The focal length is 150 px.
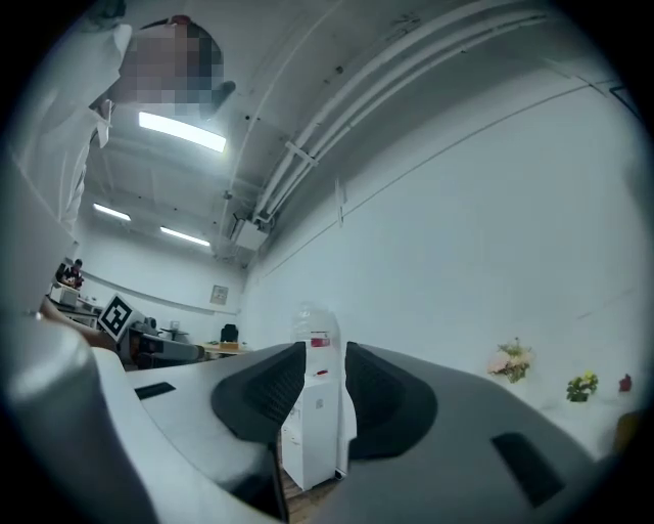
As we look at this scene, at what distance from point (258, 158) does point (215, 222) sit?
6.741ft

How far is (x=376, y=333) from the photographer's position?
32.69 inches

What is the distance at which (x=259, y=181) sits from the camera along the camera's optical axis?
2.562 metres

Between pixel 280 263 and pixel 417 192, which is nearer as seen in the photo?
pixel 417 192

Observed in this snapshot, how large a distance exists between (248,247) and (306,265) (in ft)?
7.288

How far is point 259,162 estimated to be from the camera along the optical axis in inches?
87.52

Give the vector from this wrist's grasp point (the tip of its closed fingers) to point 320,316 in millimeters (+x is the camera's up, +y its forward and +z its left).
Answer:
(-317, 921, 43)

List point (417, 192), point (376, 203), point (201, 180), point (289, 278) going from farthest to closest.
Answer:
1. point (201, 180)
2. point (289, 278)
3. point (376, 203)
4. point (417, 192)

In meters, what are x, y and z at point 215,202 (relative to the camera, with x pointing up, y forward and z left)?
(1.289, 2.689, 2.370)

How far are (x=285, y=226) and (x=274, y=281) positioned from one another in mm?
1026

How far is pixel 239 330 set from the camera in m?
3.624

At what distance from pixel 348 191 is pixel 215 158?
2347 mm

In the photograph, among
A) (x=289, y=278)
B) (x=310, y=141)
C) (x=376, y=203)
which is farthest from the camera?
(x=289, y=278)

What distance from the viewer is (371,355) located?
0.278ft

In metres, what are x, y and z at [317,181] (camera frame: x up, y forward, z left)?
(1.251, 2.189, 0.157)

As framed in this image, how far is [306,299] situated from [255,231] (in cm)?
198.3

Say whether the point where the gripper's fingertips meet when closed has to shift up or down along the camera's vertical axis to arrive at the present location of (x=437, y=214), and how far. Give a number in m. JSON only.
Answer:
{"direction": "up", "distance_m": 0.328}

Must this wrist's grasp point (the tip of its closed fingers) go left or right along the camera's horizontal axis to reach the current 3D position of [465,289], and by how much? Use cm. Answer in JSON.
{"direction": "right", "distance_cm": 62.2}

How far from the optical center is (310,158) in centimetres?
142.2

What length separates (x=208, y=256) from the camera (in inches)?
156.56

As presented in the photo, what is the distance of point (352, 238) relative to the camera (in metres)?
1.244

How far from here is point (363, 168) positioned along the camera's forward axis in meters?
1.440

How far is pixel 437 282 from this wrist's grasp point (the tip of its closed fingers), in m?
0.776

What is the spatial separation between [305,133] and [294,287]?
1.643m

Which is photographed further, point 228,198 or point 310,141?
point 228,198

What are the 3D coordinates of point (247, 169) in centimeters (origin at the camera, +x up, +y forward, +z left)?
(166.2, 229.2, 141.1)

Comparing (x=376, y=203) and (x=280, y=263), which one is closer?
(x=376, y=203)
